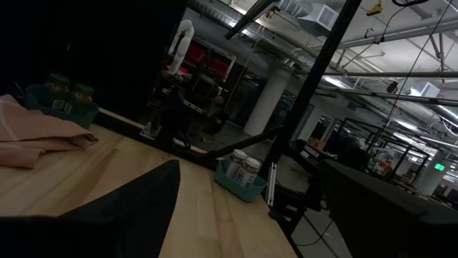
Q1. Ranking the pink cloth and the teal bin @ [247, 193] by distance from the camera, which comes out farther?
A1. The teal bin

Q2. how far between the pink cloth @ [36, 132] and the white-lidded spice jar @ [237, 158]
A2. 0.485 m

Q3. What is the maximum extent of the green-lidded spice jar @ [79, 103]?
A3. 0.083 m

